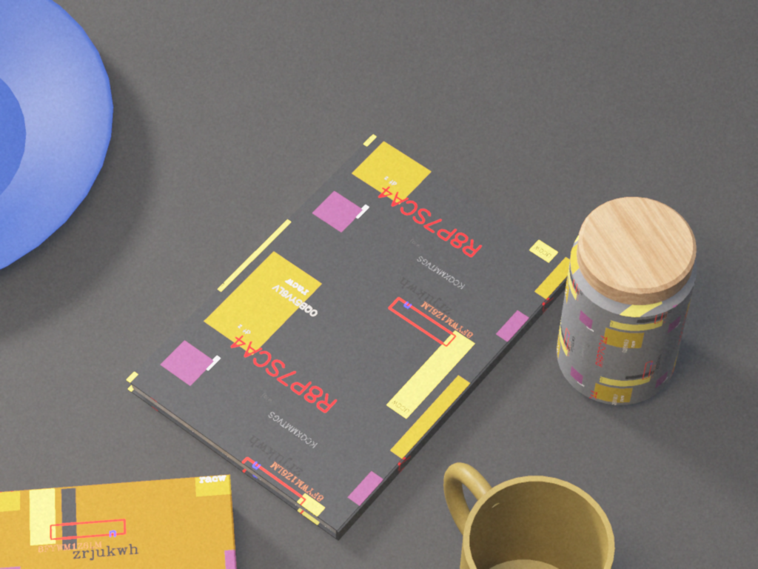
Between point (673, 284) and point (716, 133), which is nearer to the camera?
point (673, 284)

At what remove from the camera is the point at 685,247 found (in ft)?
3.92

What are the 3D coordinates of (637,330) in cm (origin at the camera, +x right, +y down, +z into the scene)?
(13.7, 2.4, 120.6)

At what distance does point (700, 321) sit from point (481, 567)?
8.32 inches

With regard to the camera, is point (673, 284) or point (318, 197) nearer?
point (673, 284)

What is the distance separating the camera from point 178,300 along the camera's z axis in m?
1.31

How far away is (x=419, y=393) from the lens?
1.27 m

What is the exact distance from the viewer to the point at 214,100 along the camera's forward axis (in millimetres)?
1394

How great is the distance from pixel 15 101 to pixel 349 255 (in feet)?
0.77

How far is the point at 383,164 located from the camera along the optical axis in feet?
4.45

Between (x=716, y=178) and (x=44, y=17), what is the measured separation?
424 millimetres

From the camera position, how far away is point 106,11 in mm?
1432

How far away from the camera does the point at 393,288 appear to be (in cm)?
130.5

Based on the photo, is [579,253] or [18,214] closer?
[579,253]

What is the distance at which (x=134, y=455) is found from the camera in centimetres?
125.3

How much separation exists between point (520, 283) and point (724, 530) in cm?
18.7

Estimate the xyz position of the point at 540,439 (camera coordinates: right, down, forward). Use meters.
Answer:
(0.090, 0.086, 1.263)
